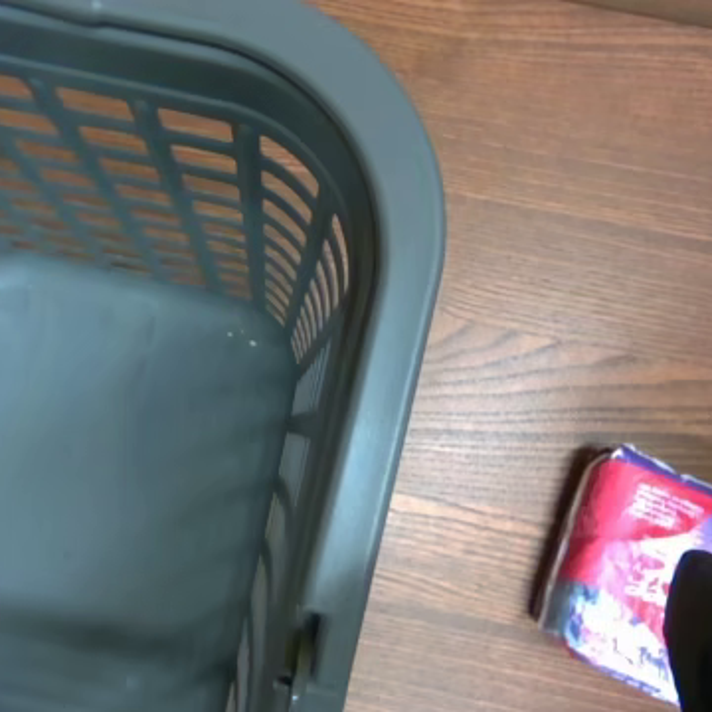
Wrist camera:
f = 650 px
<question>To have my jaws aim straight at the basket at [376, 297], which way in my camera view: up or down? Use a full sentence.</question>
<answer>Going by the hand-eye camera, the hand must shift toward the basket at [376, 297] up.</answer>
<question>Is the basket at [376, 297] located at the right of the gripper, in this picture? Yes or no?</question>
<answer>yes</answer>
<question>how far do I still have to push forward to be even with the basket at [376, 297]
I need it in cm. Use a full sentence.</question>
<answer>The approach depth from the fingertips to the basket at [376, 297] is about 7.1 cm.</answer>
